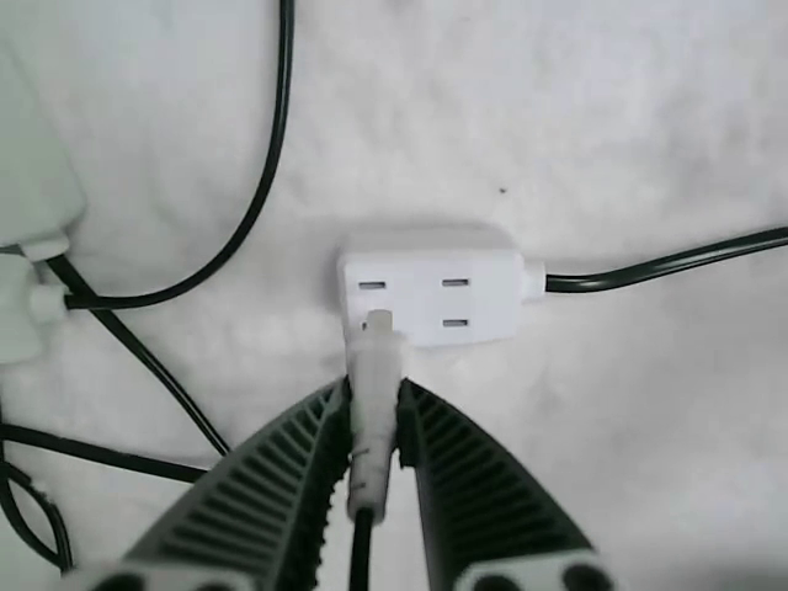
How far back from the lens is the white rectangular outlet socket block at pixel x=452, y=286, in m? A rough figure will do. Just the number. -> 0.15
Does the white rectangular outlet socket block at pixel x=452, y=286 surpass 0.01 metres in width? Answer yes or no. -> yes
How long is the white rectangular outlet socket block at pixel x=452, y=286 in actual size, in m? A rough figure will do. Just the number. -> 0.06
